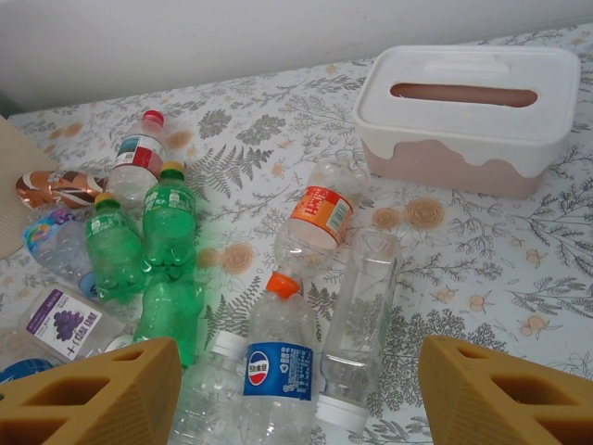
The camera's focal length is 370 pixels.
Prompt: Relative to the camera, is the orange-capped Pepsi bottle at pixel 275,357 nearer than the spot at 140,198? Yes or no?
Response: Yes.

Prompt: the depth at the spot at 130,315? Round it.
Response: It's 0.41 metres away.

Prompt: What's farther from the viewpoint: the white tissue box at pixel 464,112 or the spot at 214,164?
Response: Looks like the spot at 214,164.

